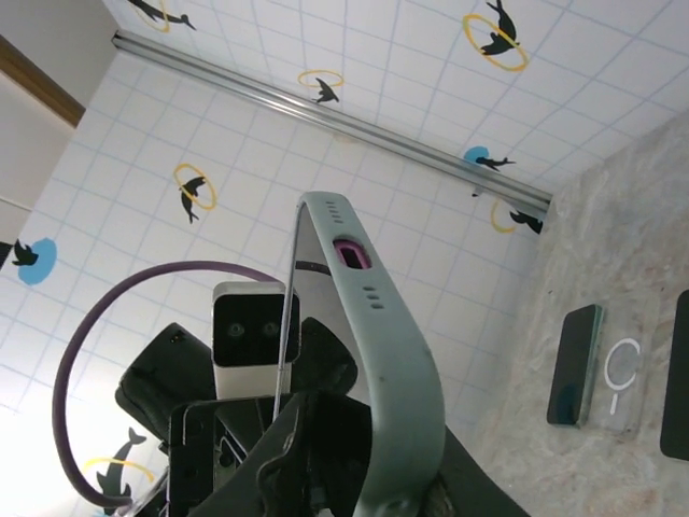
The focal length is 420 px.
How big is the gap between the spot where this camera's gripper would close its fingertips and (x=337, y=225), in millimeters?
50

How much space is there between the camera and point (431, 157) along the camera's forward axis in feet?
2.79

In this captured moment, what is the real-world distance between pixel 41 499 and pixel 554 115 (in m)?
1.08

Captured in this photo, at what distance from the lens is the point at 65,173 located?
0.84 metres

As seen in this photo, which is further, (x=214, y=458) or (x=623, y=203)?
(x=623, y=203)

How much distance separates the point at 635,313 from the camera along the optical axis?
44.1cm

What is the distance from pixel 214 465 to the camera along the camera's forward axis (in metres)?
0.20

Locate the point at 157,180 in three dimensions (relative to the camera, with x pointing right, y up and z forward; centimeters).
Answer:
(-38.7, 16.0, 85.1)

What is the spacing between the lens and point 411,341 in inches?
3.08

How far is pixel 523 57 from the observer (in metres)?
0.54

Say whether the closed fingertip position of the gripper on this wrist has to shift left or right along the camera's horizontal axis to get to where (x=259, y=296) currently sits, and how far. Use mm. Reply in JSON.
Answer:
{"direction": "left", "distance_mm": 49}

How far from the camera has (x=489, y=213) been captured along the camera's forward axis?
0.86 meters

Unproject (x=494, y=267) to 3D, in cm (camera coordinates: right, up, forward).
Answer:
(29.4, -1.7, 84.7)

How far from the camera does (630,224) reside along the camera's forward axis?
513 mm

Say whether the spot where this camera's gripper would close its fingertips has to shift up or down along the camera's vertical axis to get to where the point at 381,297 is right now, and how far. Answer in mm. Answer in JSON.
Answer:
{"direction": "up", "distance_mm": 27}

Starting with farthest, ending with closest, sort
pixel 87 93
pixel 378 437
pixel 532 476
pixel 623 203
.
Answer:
pixel 87 93
pixel 623 203
pixel 532 476
pixel 378 437

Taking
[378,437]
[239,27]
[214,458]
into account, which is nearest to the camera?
[378,437]

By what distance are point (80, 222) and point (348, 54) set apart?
2.011 feet

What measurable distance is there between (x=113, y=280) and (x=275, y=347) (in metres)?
0.72

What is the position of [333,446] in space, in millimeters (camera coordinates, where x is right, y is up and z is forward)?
(-3, -40, 89)

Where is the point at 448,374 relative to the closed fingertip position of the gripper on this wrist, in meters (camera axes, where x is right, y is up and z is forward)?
(0.190, -0.186, 0.714)

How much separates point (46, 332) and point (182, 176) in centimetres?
39.5

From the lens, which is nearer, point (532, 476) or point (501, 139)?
point (532, 476)

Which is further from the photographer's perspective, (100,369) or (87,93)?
(87,93)

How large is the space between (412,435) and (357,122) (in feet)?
2.77

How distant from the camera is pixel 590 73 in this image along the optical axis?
1.714 feet

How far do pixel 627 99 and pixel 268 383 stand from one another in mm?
575
